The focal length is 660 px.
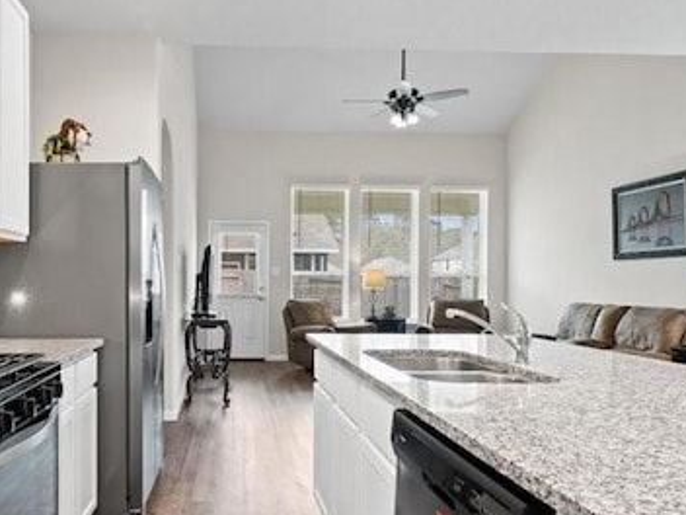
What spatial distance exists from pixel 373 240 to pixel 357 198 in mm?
664

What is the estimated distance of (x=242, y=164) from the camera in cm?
930

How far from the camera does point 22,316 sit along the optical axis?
2825mm

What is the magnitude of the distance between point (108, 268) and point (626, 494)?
97.9 inches

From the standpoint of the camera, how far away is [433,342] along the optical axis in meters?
2.92

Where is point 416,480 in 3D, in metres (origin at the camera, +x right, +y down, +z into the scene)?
(0.14, 0.47, 1.40)

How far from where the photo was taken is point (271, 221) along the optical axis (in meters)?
9.33

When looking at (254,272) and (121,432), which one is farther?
(254,272)

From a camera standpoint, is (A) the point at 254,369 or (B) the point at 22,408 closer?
(B) the point at 22,408

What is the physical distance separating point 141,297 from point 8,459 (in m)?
1.47

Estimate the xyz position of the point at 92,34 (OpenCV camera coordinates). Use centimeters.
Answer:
(-161, -143, 406)

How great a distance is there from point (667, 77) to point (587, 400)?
6048 millimetres

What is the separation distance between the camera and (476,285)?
10107 millimetres

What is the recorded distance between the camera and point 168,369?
16.6 feet

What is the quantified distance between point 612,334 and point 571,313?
0.88 m

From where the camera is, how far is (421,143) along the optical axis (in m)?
9.81

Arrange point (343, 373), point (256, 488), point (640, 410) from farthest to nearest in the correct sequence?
point (256, 488) > point (343, 373) > point (640, 410)

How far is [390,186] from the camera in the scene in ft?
32.0

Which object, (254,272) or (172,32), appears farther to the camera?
(254,272)

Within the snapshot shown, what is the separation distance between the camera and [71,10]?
355 centimetres

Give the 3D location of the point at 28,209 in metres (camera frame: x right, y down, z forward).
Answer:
(-1.40, -0.21, 2.77)

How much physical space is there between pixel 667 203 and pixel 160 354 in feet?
16.7

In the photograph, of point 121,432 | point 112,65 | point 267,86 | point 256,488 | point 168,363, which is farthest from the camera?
point 267,86
